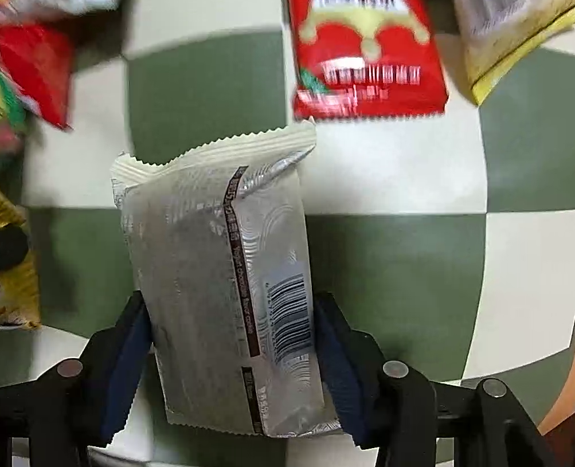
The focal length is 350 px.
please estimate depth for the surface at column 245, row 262 97 millimetres.
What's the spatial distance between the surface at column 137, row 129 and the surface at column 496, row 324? 175 millimetres.
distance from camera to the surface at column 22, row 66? 121 millimetres.
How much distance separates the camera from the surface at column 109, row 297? 150 millimetres.
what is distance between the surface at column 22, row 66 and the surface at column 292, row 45 131 millimetres.
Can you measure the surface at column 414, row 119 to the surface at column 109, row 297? 153 millimetres.
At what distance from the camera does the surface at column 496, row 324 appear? 124 millimetres.
